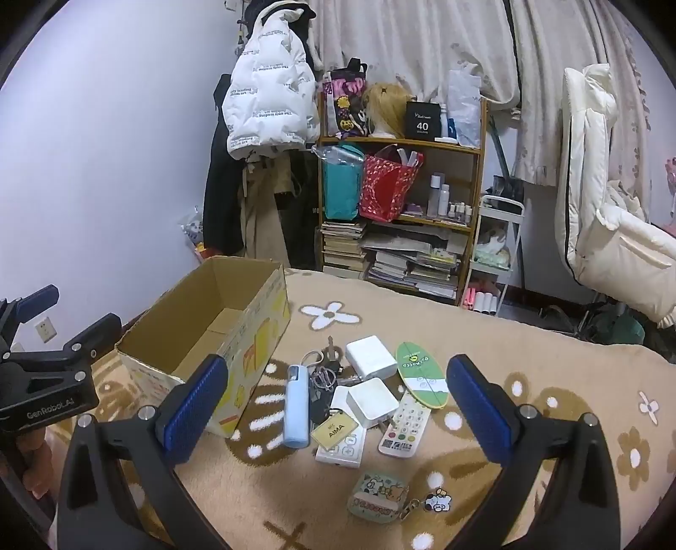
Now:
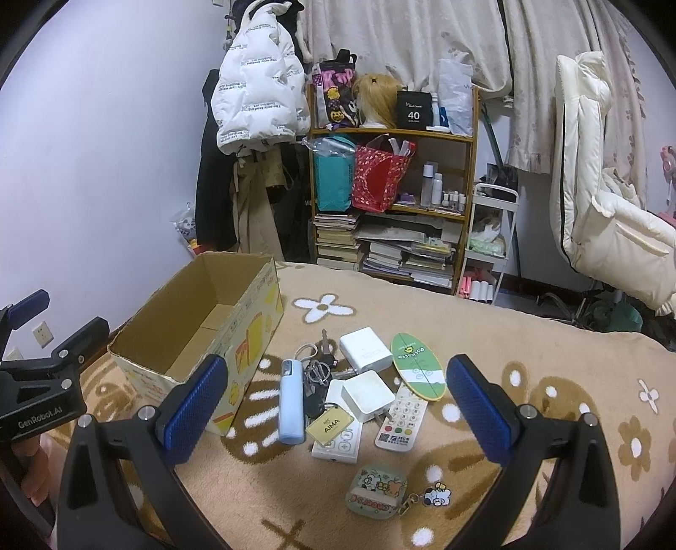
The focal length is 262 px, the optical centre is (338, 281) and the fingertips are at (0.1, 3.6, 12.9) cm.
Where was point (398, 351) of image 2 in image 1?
[403, 359]
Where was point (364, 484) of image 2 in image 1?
[366, 488]
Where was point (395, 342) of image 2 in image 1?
[400, 351]
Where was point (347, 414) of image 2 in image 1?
[352, 420]
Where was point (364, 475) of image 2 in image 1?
[367, 480]
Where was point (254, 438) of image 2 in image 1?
[259, 441]
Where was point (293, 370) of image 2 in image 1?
[299, 375]
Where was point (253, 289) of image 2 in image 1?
[262, 294]
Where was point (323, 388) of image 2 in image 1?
[328, 394]
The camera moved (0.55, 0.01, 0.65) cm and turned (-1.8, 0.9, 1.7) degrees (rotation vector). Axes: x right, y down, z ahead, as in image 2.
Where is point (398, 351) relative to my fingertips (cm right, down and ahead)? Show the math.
Match in image 1: (403, 359)
Lens distortion: small
Without the rotation = (403, 359) rotated by (1.8, -0.9, -1.7) degrees = (400, 348)
Disparity in y = 348 − 351 = -3 px, too small to triangulate
Depth ≈ 35.8 cm
Right of the camera ≈ 8.7 cm
Down from the camera ≈ 10.0 cm
From the fingertips = (right, down, depth) − fingertips = (8.7, 10.0, 35.8) − (0.1, 3.6, 12.9) = (8.6, 6.4, 22.9) cm
Is that point where the fingertips would close? no
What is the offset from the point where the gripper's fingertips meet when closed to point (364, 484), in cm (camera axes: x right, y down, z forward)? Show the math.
Match in image 1: (366, 488)
Lens distortion: too large to triangulate
Depth ≈ 19.0 cm
Right of the camera ≈ 2.5 cm
Down from the camera ≈ 19.1 cm
From the fingertips = (right, down, depth) − fingertips = (2.5, 19.1, 19.0) − (0.1, 3.6, 12.9) = (2.4, 15.5, 6.1) cm
Is that point where the fingertips would close? no
